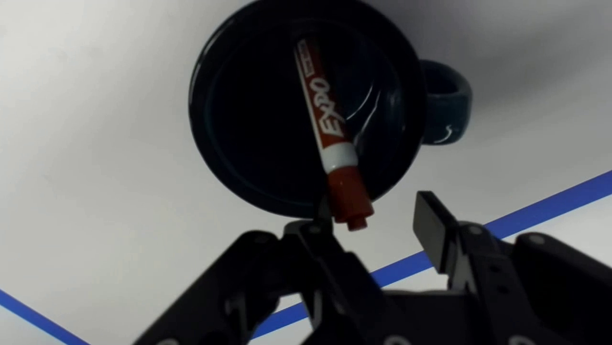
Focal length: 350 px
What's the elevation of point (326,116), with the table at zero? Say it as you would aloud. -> seven centimetres
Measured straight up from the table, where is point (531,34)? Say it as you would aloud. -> zero centimetres
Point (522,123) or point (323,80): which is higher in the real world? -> point (323,80)
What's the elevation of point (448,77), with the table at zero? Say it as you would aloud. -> five centimetres
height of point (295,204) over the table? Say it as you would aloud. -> nine centimetres
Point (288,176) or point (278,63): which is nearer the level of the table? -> point (278,63)
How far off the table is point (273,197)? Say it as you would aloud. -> nine centimetres
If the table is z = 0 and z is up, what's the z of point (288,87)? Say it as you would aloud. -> three centimetres
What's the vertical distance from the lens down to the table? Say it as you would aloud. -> twenty-three centimetres
